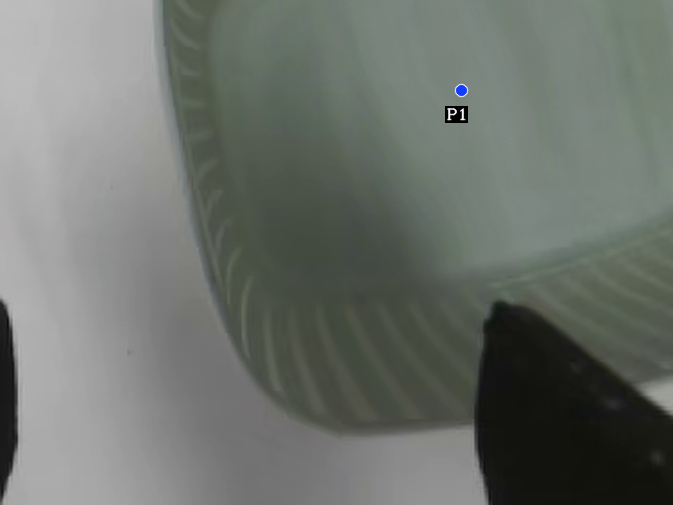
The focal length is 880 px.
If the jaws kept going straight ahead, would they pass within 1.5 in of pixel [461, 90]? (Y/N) N
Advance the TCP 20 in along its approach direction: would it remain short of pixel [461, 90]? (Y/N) N
